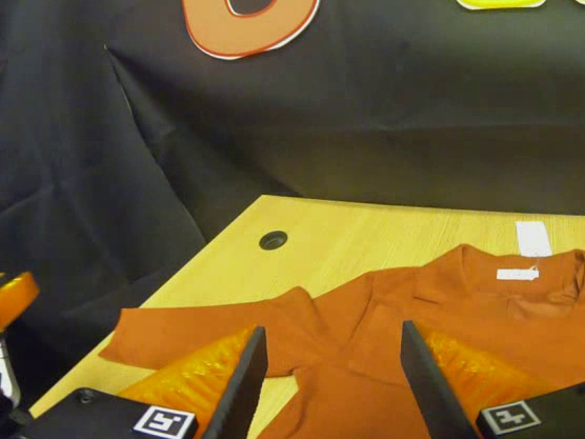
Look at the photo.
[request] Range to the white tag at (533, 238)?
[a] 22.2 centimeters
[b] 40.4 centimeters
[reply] b
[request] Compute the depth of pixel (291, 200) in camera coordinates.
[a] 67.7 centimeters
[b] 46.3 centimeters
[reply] a
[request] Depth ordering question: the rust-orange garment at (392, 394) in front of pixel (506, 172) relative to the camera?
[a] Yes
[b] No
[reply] a
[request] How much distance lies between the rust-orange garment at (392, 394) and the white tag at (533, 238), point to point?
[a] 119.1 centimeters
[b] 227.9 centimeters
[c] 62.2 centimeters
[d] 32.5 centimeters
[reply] d
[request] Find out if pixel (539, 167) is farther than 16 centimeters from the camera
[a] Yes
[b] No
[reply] a
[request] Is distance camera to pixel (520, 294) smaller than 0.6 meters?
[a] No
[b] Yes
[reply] b
